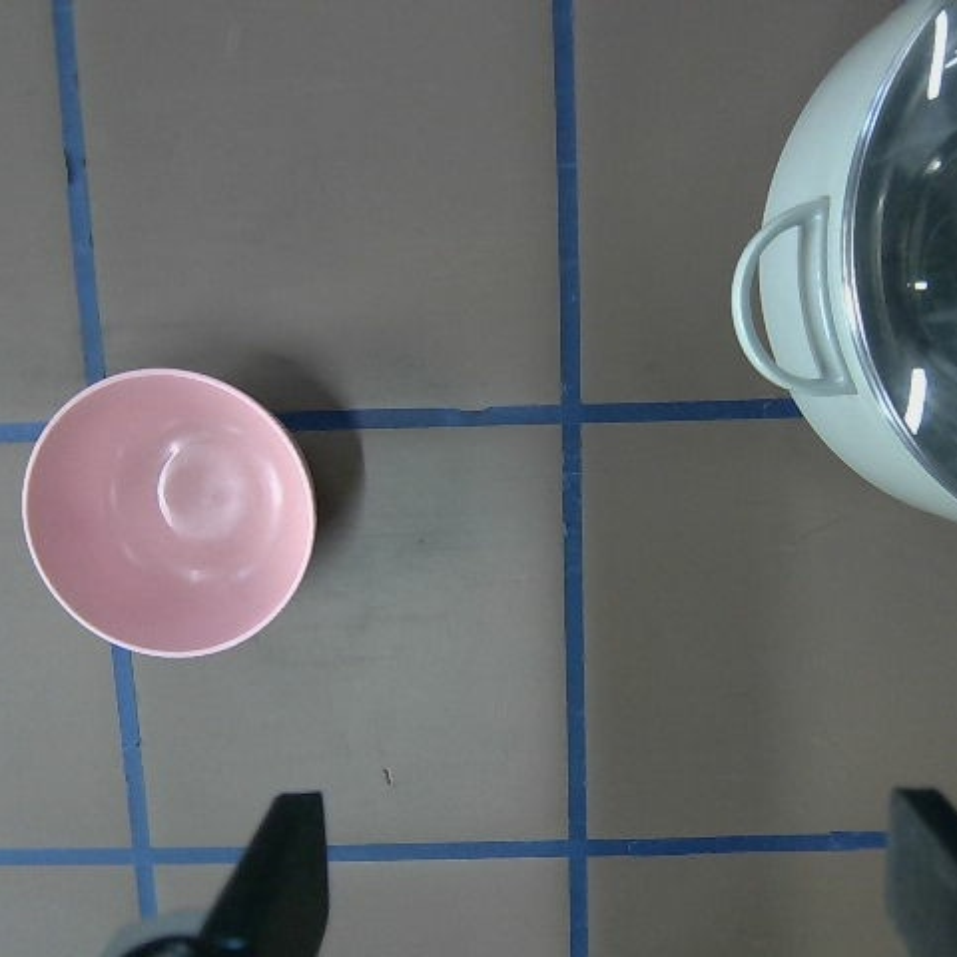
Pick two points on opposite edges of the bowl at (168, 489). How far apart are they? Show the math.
Physical size ≈ 13.4 cm
Opposite edges: (63, 407), (273, 617)
Apparent size = √((273 - 63)² + (617 - 407)²) = 297 px
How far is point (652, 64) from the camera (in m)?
0.442
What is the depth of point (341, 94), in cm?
44.6
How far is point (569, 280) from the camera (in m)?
0.459
